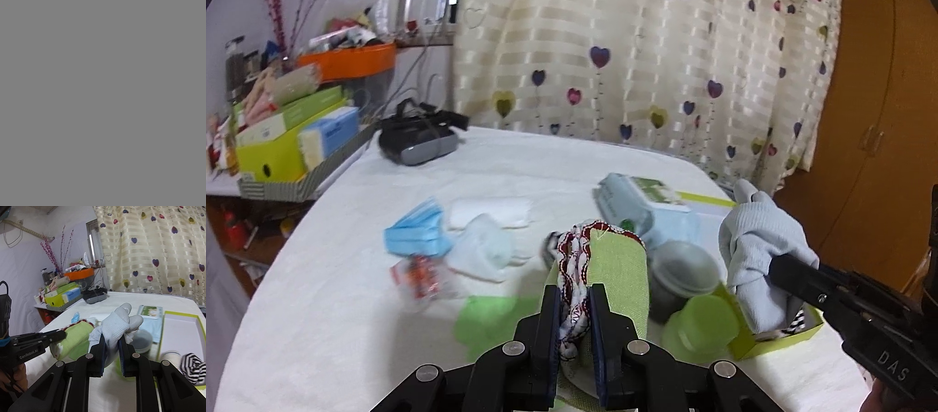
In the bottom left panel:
Operator: What's the camera's distance to the pale grey glove @ (116, 325)? A rough figure will do.
Robot: 111 mm
Operator: The surface at (160, 325) is how far from the camera? A rough figure will do.
Robot: 231 mm
Operator: Quick check: how far is the surface at (52, 323) from the pale grey glove @ (116, 325)? A rough figure will do.
Robot: 464 mm
Operator: From the camera's point of view, is the cream roll @ (170, 356) more than 70 mm away? (Y/N)
Robot: Y
